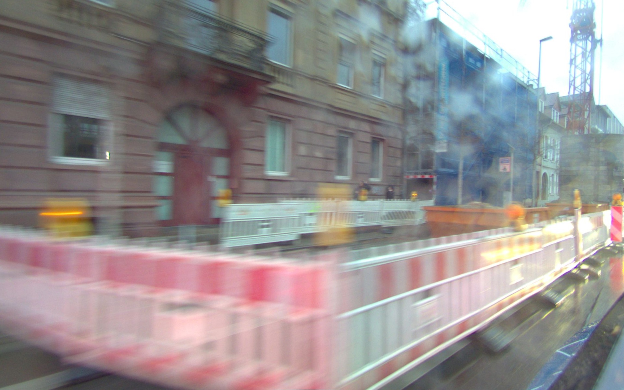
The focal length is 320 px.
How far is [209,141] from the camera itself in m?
9.91

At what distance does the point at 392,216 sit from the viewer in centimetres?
1274

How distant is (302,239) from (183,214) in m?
3.61

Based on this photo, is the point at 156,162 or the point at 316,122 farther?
the point at 316,122

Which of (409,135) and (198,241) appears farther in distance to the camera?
(409,135)

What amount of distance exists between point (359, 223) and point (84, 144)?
1044 centimetres

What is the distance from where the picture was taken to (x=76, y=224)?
2.86 metres

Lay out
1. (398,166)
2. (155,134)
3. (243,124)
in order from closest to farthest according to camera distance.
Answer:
(155,134) < (243,124) < (398,166)

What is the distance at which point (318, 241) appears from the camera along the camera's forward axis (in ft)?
29.0

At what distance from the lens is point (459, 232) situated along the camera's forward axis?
707 centimetres

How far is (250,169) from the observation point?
393 inches

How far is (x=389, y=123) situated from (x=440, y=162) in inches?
203

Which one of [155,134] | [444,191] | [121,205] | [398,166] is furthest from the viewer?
[444,191]

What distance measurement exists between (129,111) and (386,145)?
10.5 m

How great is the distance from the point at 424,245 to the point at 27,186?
31.4 feet

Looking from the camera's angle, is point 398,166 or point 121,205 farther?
point 398,166

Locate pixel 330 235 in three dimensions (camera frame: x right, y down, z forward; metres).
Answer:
(0.66, 1.25, 9.51)

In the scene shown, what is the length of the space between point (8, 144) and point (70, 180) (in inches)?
47.1

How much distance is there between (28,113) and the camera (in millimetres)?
6576

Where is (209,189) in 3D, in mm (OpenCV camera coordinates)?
(-3039, -38, 9920)

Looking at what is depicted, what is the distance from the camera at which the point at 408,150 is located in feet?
51.6

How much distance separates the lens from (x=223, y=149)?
10.2m

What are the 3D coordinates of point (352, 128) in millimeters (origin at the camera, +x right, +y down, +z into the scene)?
(1805, -2458, 13134)
